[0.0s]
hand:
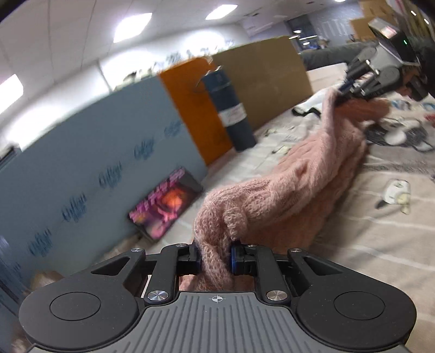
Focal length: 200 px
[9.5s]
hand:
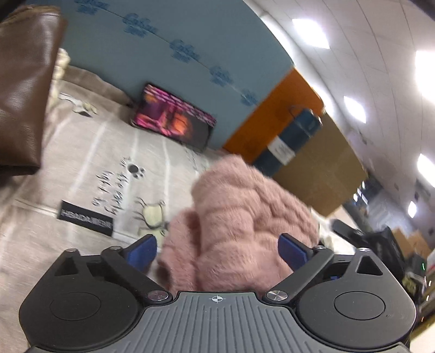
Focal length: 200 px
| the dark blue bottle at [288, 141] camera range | 1.5 feet |
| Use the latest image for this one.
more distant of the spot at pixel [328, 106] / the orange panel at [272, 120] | the spot at pixel [328, 106] |
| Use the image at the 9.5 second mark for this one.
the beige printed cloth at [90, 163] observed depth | 0.5 feet |
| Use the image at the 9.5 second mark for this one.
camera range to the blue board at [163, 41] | 0.8 feet |
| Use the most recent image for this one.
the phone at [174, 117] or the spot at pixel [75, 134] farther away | the phone at [174, 117] |
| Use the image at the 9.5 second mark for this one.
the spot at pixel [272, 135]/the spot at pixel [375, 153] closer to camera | the spot at pixel [272, 135] |
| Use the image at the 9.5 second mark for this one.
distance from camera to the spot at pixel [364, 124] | 12.9 feet |
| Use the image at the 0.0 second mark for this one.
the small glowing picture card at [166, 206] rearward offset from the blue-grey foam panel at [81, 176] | 0.3 feet |
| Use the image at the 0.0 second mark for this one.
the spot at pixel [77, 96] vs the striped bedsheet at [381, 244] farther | the spot at pixel [77, 96] |
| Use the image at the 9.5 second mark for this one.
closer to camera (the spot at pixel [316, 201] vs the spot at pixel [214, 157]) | the spot at pixel [214, 157] |
